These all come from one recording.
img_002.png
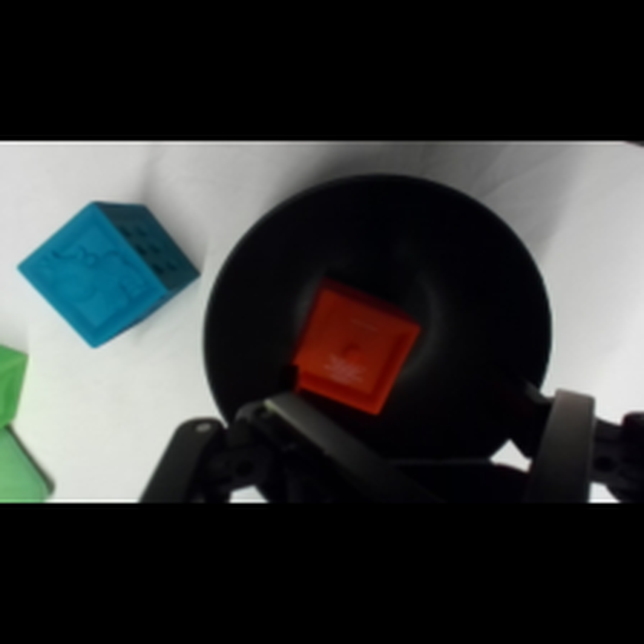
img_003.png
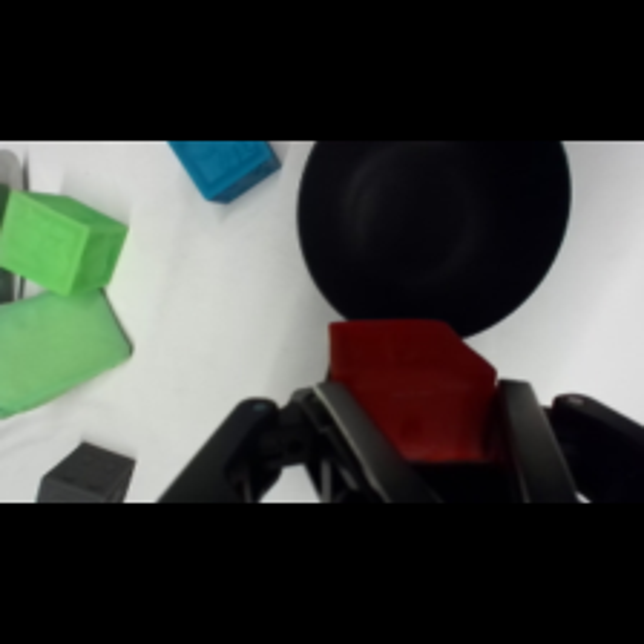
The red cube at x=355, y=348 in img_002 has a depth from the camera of 194 mm.
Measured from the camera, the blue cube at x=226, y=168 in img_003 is 234 mm away.
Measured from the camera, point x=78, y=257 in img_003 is 252 mm away.
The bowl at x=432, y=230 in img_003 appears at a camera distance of 287 mm.
